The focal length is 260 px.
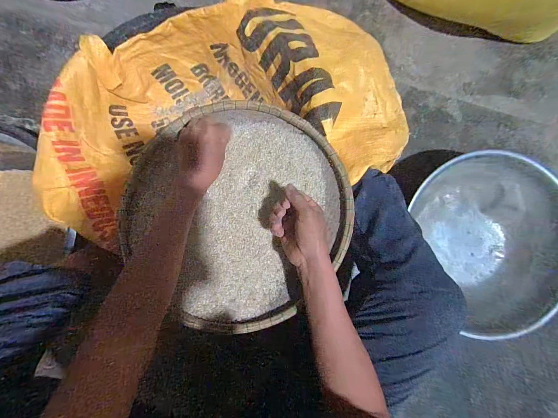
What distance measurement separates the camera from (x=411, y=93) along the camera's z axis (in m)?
0.668

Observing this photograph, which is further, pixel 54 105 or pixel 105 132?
pixel 105 132

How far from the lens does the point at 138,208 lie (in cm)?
45.2

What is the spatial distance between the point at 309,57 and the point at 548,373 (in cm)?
92.8

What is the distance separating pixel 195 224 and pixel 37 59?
0.628 meters

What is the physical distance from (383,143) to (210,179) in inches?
12.71

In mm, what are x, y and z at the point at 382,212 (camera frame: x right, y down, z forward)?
(179, 7, 448)

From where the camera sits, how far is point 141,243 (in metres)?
0.436

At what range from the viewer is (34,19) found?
2.062ft

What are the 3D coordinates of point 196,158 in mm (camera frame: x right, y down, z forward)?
(-127, -78, 398)

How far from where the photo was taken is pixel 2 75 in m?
0.632

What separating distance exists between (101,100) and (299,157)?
41.2 centimetres

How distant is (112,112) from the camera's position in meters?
0.541

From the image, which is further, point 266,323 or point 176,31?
point 176,31

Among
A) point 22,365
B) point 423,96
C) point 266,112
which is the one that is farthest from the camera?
point 423,96

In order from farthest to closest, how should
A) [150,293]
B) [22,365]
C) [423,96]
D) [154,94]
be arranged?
[423,96] → [154,94] → [150,293] → [22,365]

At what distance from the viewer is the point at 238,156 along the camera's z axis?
1.545 ft

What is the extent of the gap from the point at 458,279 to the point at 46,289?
0.827 meters

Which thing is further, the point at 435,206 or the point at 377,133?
the point at 435,206

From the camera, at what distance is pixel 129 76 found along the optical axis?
52.9 cm

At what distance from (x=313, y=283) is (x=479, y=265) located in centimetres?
52.9

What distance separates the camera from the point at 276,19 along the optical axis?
18.65 inches

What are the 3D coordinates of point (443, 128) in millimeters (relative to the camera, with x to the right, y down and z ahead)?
(424, -209, 668)
